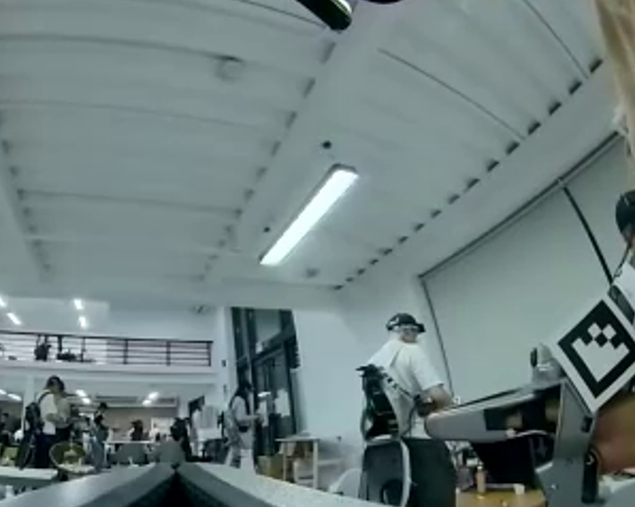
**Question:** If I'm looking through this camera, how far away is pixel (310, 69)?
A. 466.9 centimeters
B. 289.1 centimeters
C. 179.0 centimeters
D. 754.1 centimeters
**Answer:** C

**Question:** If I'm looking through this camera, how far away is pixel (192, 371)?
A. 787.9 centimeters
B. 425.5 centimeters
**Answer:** B

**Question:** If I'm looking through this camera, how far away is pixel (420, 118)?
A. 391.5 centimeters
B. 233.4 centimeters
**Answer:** B

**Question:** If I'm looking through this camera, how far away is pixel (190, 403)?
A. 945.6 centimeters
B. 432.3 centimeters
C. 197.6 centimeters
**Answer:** B

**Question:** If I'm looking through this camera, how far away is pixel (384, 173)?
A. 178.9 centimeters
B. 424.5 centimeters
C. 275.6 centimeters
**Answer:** C

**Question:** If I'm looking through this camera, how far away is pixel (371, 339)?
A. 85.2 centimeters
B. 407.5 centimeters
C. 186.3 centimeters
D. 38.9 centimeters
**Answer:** B

